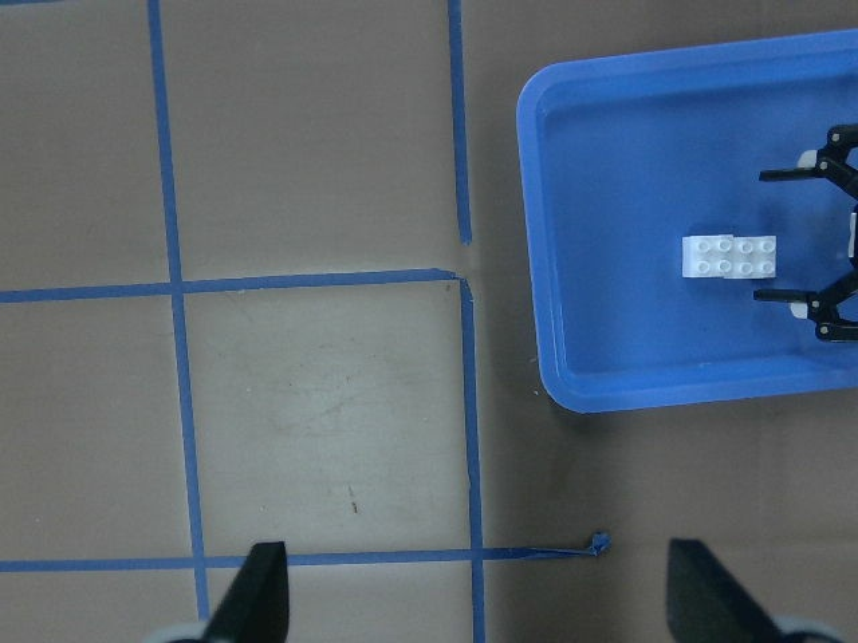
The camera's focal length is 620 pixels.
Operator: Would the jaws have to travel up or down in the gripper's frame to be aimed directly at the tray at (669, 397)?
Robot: down
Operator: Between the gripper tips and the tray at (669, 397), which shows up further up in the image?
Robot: the tray at (669, 397)
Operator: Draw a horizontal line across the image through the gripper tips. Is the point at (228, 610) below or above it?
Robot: below
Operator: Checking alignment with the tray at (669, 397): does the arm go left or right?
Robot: right
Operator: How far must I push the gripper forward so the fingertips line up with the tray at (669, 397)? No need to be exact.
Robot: 0.32 metres
